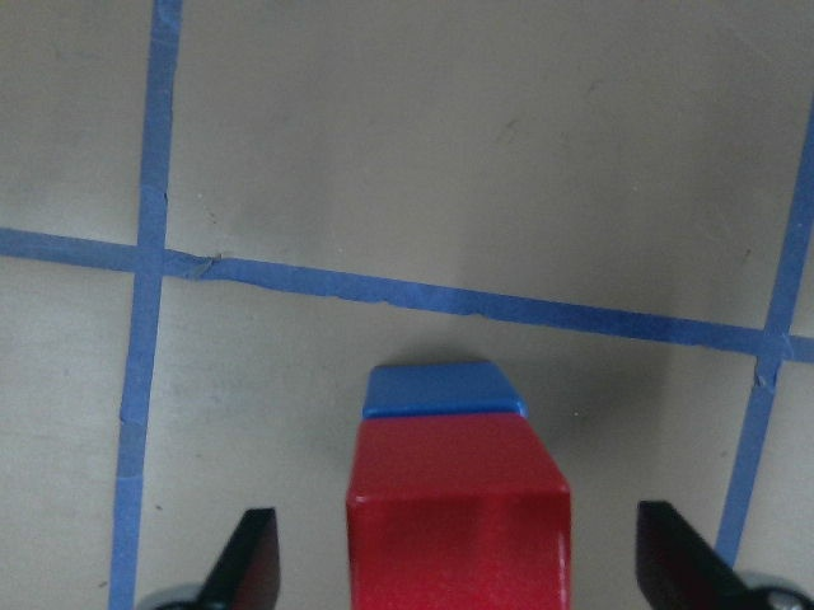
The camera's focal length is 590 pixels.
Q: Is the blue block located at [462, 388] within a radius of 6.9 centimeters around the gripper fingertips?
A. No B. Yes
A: B. Yes
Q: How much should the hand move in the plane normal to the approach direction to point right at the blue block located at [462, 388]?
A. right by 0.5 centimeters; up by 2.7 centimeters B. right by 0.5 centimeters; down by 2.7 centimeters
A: A. right by 0.5 centimeters; up by 2.7 centimeters
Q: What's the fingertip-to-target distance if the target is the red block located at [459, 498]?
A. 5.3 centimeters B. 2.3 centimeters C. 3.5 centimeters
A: C. 3.5 centimeters
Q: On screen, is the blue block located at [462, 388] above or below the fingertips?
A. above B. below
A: A. above
